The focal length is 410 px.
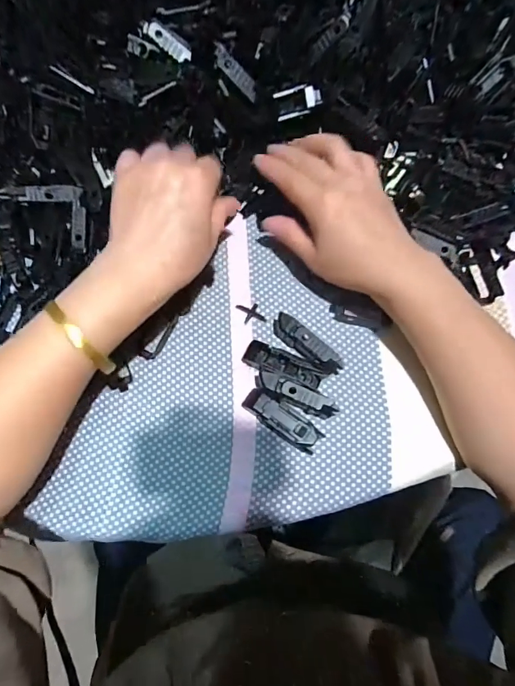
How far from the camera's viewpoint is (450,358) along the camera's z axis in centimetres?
29.9

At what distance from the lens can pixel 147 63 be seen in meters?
0.378

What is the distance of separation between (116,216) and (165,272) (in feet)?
0.160

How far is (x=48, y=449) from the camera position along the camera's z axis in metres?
0.263

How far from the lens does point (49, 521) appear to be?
0.956 feet

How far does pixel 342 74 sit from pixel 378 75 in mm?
30

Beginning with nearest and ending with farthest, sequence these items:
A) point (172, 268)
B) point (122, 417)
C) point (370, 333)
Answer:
1. point (172, 268)
2. point (122, 417)
3. point (370, 333)

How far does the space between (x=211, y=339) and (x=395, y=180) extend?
23.1 cm

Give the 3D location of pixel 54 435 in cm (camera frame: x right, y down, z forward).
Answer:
(-13.9, 6.5, 26.6)

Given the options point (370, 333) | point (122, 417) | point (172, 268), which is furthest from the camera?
point (370, 333)

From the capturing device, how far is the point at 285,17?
397 mm

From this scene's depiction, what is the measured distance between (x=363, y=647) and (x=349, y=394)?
19.1cm

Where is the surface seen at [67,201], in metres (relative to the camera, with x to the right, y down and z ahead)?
(-0.162, -0.115, 0.360)

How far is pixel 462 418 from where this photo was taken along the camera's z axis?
0.304 metres

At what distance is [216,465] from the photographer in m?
0.312

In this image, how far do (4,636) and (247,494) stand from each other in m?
0.175

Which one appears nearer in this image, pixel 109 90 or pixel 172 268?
pixel 172 268

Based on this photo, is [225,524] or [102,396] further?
[102,396]

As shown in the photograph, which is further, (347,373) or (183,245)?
(347,373)

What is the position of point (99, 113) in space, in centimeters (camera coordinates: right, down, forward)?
(-13.9, -19.3, 38.2)

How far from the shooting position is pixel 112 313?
0.260 meters

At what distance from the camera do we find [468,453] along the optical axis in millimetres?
306
